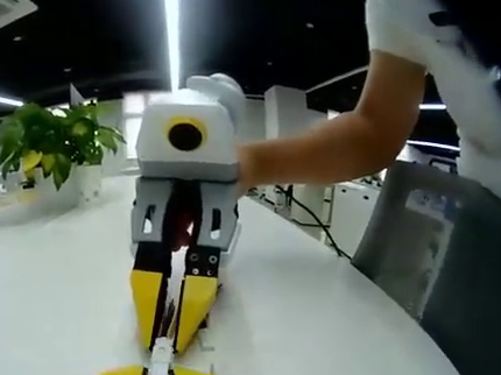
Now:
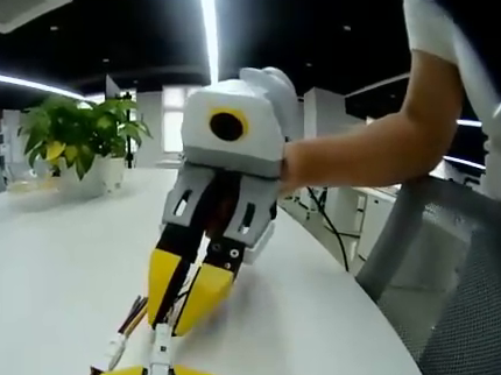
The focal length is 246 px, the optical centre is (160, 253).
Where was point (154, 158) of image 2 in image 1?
[119, 167]
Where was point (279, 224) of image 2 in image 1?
[264, 219]
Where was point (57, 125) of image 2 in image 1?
[32, 133]
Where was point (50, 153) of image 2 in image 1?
[25, 164]
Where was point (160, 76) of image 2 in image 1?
[121, 83]
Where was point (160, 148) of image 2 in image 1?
[124, 156]
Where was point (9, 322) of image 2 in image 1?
[20, 347]
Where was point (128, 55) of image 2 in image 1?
[90, 64]
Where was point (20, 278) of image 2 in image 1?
[18, 297]
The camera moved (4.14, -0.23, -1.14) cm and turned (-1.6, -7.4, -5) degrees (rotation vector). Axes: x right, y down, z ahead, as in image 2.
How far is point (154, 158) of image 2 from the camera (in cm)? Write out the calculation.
In image 1: (119, 167)
Lens distortion: too large to triangulate
Estimated depth ≈ 550.9 cm
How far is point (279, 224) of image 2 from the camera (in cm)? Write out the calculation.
In image 1: (264, 219)
Lens distortion: too large to triangulate
Estimated depth ≈ 45.8 cm
